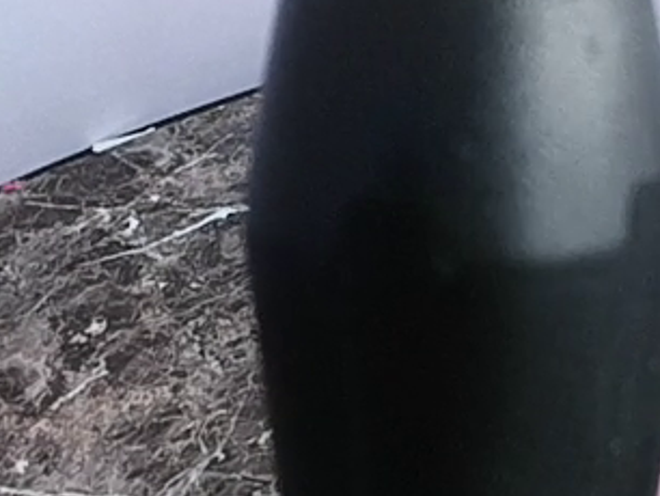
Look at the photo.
distance from the surface at <67, 169> to the surface at <98, 475> (mm)	294
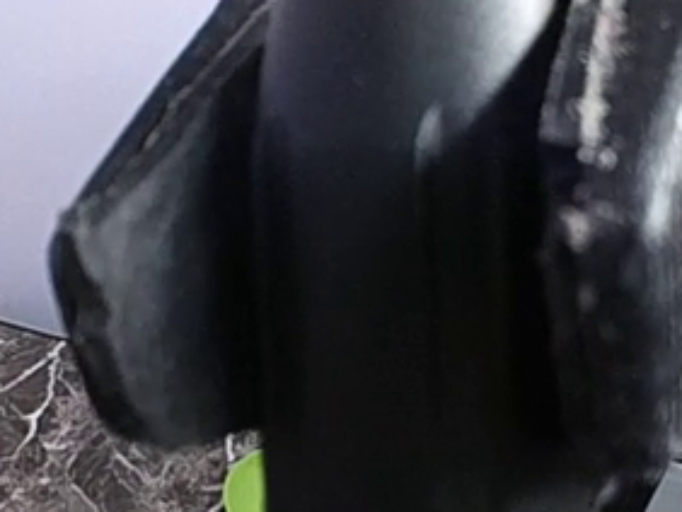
distance from the surface at <209, 124> to the surface at <511, 431> (mm)	29
